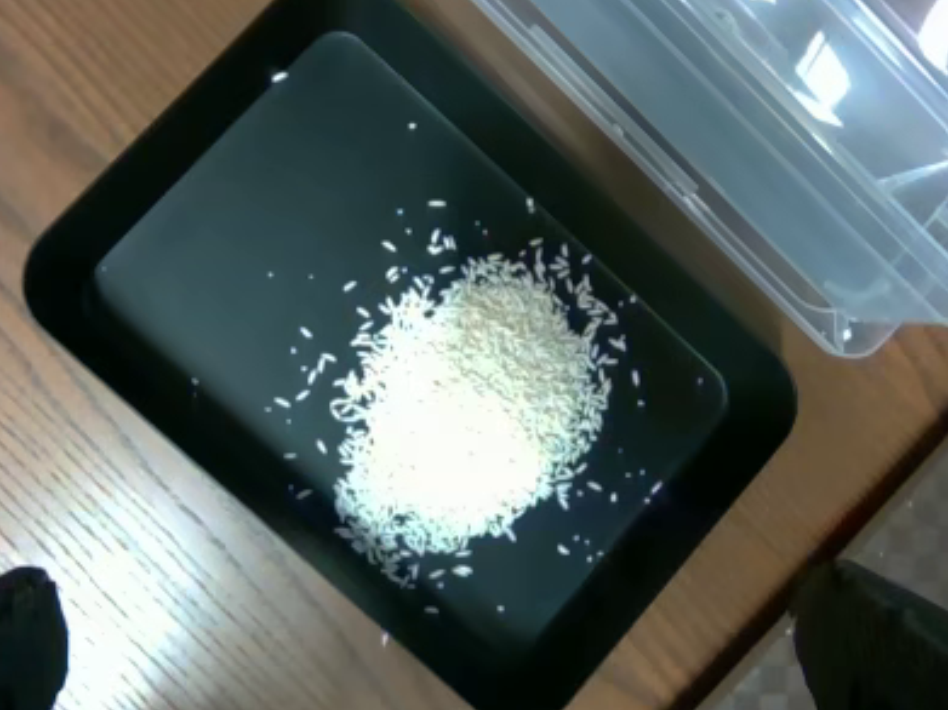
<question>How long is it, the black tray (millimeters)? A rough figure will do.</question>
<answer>Approximately 294 millimeters.</answer>
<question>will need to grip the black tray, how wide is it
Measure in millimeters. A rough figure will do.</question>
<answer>Approximately 204 millimeters.</answer>
